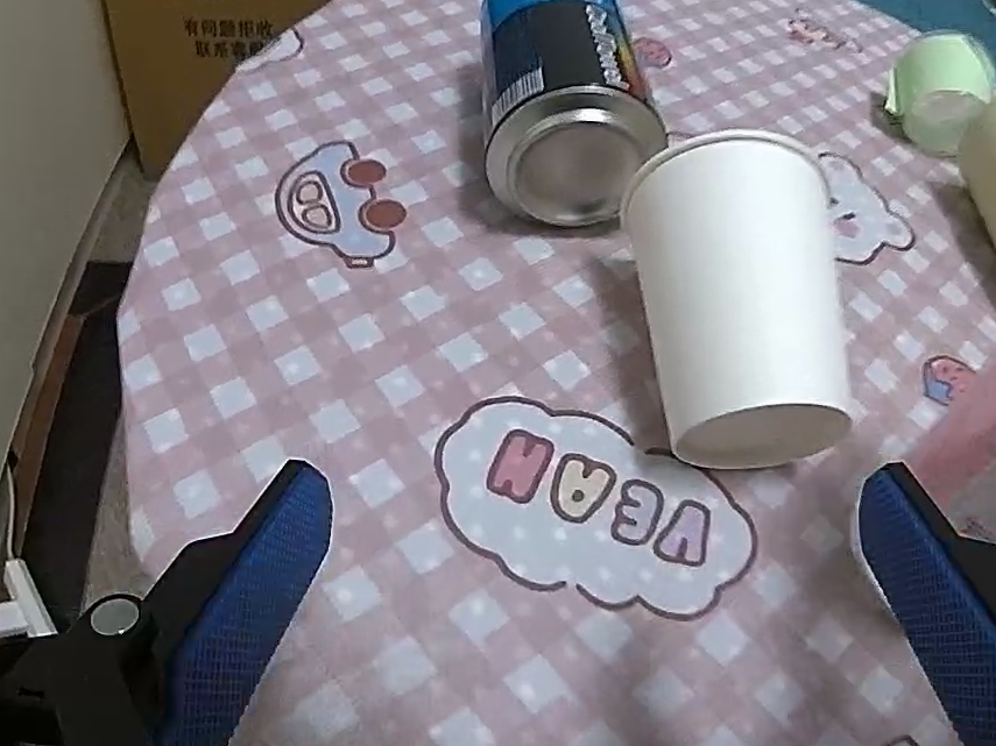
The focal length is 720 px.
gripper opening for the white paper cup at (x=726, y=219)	2.3 inches.
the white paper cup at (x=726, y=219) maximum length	4.0 inches.
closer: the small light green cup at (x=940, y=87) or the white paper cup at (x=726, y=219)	The white paper cup.
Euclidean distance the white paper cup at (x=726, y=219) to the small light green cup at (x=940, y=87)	8.5 inches.
